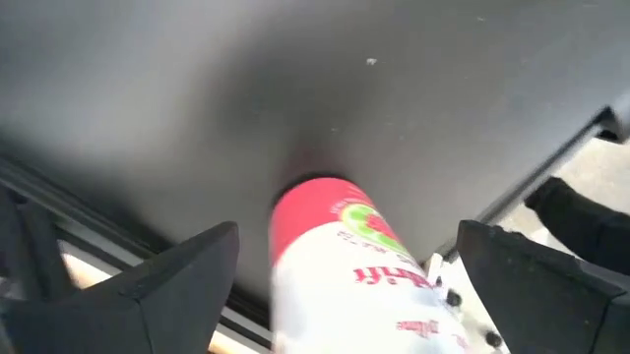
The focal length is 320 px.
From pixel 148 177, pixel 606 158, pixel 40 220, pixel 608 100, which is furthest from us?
pixel 606 158

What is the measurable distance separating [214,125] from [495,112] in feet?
0.548

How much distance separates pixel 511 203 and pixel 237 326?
0.206 m

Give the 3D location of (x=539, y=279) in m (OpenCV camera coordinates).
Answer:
(0.048, 0.022, 0.068)

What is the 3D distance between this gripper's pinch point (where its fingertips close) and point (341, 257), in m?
0.008

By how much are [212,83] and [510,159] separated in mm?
191

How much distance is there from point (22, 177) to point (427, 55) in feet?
0.725

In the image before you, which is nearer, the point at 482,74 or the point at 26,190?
the point at 26,190

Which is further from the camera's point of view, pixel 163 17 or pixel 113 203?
pixel 113 203

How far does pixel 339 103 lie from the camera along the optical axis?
0.178 m

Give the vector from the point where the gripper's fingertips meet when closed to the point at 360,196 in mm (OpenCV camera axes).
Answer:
(13, -10, 66)

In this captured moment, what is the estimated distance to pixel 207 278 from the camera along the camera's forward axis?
8.0 cm

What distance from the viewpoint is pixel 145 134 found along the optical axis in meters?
0.170

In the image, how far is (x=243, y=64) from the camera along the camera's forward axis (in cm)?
16.3

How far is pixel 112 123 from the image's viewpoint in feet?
0.542

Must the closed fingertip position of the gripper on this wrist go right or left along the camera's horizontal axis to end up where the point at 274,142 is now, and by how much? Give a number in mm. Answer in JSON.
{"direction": "left", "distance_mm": 35}

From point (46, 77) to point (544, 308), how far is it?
214 millimetres

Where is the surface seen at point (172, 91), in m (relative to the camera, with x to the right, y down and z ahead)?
(-0.075, -0.045, 0.163)

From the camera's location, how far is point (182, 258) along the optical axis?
0.241 ft

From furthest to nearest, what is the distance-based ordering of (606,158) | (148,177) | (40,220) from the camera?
(606,158), (148,177), (40,220)

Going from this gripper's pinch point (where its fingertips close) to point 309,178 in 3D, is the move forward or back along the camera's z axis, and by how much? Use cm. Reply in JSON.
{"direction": "forward", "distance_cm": 8.3}

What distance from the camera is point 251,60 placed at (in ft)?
0.534

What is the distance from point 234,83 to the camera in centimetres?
16.6

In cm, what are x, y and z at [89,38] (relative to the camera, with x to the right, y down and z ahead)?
(-10.8, -6.7, 14.9)

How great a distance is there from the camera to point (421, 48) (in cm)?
17.2

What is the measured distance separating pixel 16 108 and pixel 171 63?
8.0cm

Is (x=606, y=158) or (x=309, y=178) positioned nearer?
(x=309, y=178)
